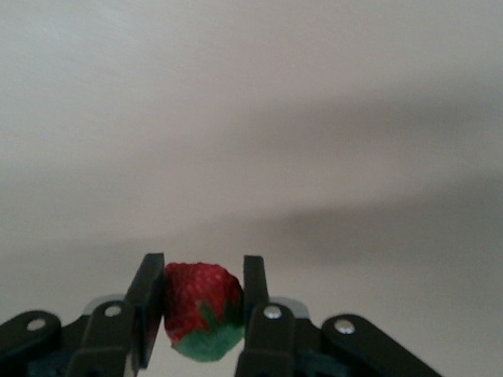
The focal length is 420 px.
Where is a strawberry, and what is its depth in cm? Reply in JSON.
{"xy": [203, 295], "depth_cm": 14.1}
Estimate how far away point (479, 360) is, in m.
0.247
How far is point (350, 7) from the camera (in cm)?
21.9
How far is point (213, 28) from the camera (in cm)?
22.7
